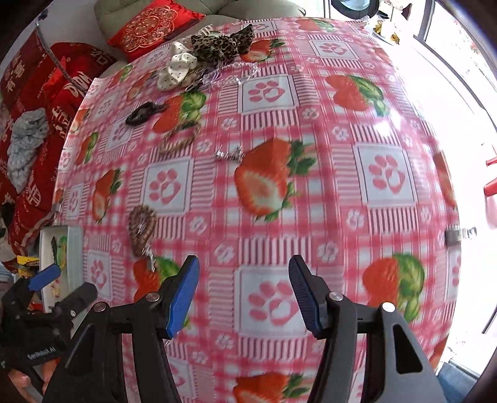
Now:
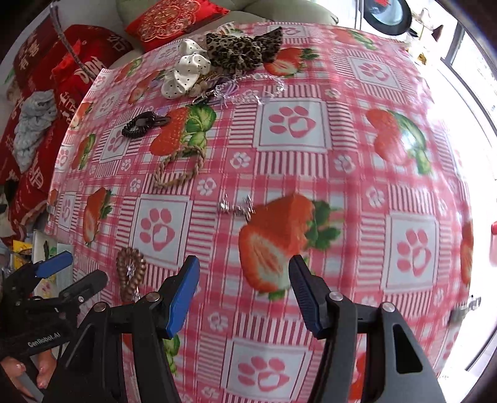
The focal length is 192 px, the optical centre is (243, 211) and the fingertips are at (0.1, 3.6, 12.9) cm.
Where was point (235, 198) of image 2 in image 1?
[228, 149]
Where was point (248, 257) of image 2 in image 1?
[243, 190]
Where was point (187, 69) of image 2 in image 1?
[178, 65]
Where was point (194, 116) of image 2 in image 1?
[188, 100]
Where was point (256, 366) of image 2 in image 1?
[265, 294]
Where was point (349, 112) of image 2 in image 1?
[311, 79]
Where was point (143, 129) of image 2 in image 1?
[145, 116]
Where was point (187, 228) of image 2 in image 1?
[190, 180]
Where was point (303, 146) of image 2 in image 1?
[277, 106]
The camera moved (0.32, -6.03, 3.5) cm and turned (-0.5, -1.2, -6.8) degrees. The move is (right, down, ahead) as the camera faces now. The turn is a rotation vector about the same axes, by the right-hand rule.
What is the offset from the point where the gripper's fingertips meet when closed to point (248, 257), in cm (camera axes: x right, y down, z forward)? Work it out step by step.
Match in image 1: (243, 190)
Lens distortion: small
With the camera's turn undone = (243, 190) rotated by (0.5, 1.2, 6.8) degrees = (250, 189)
Parallax in y = 189 - 257 = -68 px
Pixels from centre = 189 - 211 = -22 px
Depth = (focal length * move down - pixels from centre * move ahead) / parallax = (192 * (-6.03) - (-22) * 3.5) / (-68) = (-1157.76 - (-77)) / (-68) = -1080.76 / (-68) = 15.9 cm
Right of the camera = (x - centre x) * depth / focal length = (248 - 243) * 15.9 / 192 = 0.4 cm
Down from the camera = (y - centre y) * depth / focal length = (257 - 211) * 15.9 / 192 = 3.8 cm
Offset = (right, down, depth) - fingertips = (0.4, 3.8, 15.9) - (0.1, 3.6, 12.9) = (0.3, 0.2, 3.0) cm
Between the fingers? no
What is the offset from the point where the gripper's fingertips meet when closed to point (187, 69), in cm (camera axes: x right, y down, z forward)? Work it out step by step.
Match in image 1: (178, 65)
Lens distortion: too large to triangulate
Depth by eye: about 18.9 cm
Right of the camera: about -7.2 cm
Down from the camera: about -18.4 cm
Offset = (right, down, depth) - fingertips = (-7.2, -18.4, 18.9) - (0.1, 3.6, 12.9) = (-7.3, -22.0, 6.0) cm
Between the fingers? no
